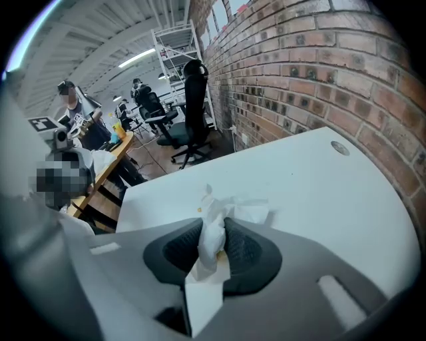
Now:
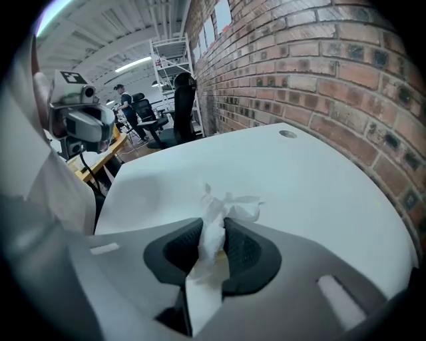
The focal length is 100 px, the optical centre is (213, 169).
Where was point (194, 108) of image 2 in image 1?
[205, 100]
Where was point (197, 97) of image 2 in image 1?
[208, 87]
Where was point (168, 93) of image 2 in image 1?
[176, 84]
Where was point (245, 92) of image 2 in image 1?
[273, 82]
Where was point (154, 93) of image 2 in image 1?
[162, 85]
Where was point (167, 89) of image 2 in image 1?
[175, 80]
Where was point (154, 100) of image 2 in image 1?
[161, 93]
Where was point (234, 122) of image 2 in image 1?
[256, 117]
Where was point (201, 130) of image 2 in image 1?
[213, 123]
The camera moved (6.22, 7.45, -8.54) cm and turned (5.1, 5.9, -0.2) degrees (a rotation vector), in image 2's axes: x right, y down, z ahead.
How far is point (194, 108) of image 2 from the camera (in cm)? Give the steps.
Same point in image 1: (205, 100)
Lens distortion: too large to triangulate
Depth by eye ~ 184.0 cm
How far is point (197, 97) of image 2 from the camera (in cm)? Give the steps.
Same point in image 1: (208, 87)
Lens distortion: too large to triangulate
Depth by eye ~ 165.4 cm
